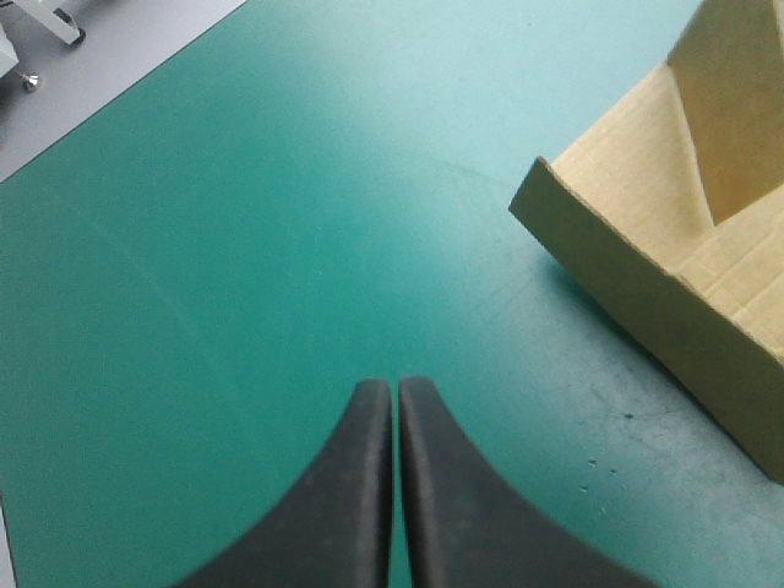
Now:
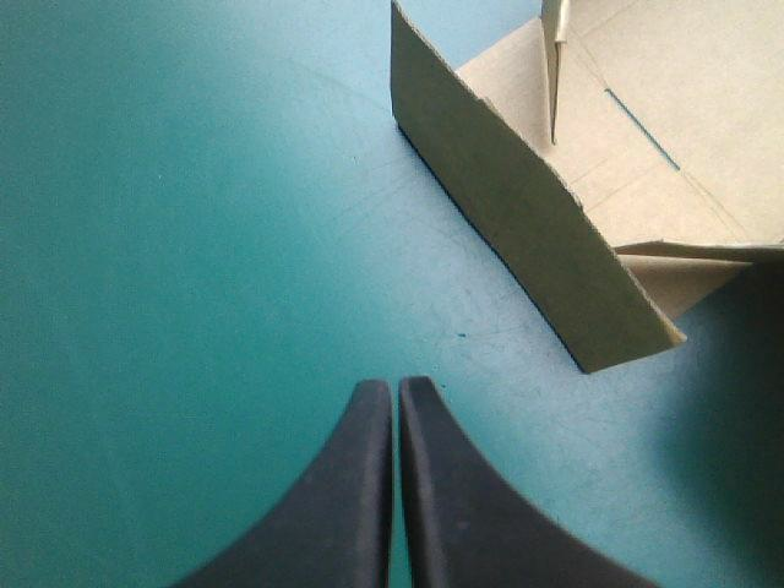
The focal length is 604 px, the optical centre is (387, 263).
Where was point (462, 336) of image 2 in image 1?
[626, 419]
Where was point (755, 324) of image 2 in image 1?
out of view
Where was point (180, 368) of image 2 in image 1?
hidden
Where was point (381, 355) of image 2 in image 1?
[540, 441]
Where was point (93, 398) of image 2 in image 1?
[265, 482]
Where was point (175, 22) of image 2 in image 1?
[326, 134]
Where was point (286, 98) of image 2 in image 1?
[427, 191]
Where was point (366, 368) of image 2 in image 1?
[526, 454]
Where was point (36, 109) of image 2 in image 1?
[212, 220]
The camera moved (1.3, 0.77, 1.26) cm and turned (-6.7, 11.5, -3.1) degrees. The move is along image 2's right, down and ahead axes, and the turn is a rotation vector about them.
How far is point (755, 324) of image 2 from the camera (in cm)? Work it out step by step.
Match in image 1: out of view, so can't triangulate
Depth by eye ≈ 30.3 cm
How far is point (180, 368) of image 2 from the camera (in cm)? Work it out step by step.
Match in image 1: hidden, so can't triangulate
Depth by eye ≈ 33.6 cm
